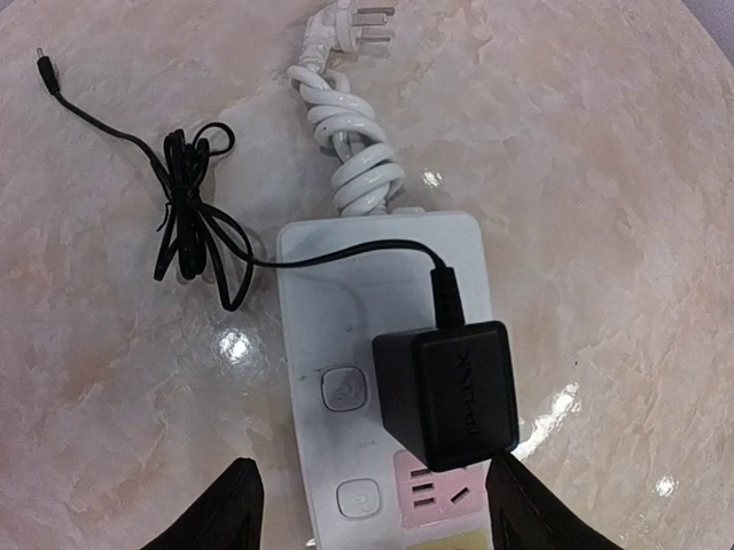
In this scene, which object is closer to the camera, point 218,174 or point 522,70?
point 218,174

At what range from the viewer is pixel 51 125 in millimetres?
161

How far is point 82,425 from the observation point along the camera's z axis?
0.145m

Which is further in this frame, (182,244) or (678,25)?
(678,25)

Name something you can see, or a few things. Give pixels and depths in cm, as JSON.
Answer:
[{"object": "black plug", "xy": [447, 390], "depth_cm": 9.2}]

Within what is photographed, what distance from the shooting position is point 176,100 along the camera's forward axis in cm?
17.3

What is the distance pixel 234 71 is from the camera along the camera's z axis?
0.588 feet

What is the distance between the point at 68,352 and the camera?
0.488ft

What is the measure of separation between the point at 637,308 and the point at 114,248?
0.272 meters

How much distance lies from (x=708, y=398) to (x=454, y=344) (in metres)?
0.242

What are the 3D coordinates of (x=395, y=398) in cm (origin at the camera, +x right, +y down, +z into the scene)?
(0.8, 3.5, 11.4)

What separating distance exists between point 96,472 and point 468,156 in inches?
9.26

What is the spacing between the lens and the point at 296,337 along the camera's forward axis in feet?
0.446

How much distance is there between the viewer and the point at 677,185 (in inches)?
8.46

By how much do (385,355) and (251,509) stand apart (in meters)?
0.058

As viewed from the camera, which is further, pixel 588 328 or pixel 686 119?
pixel 686 119

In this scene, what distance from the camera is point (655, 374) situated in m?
0.191

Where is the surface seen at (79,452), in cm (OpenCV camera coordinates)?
(-13.4, 8.2, 14.3)
